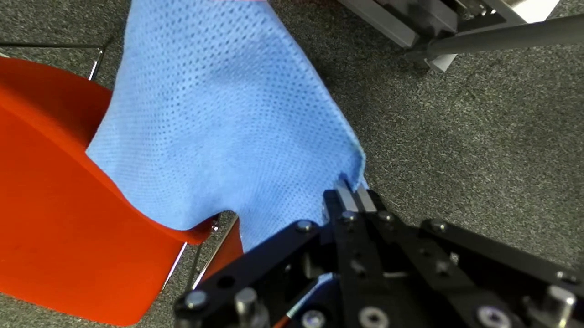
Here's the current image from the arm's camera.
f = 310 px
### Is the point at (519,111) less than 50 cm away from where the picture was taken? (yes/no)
No

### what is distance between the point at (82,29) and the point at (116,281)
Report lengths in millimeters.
717 mm

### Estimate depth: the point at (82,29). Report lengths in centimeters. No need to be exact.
89 cm

